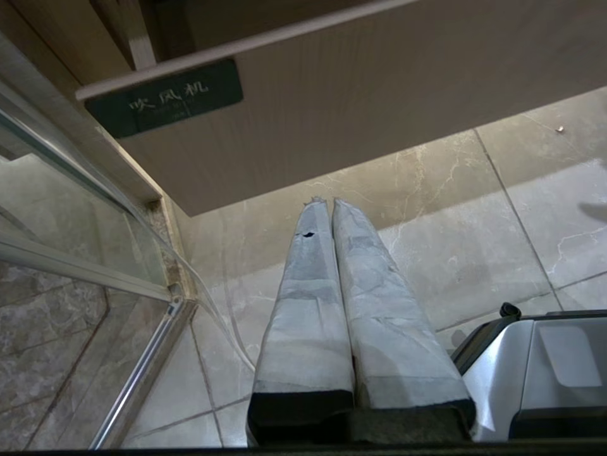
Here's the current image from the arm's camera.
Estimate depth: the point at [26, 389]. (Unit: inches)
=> 21.9 inches or so.
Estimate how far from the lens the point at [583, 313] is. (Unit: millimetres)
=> Its depth is about 420 millimetres.
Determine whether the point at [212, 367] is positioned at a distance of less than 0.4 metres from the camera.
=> no
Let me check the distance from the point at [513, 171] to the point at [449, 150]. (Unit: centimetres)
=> It comes to 11.3 centimetres.
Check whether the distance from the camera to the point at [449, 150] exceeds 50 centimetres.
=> yes
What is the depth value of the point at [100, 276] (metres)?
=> The depth is 0.378 metres.
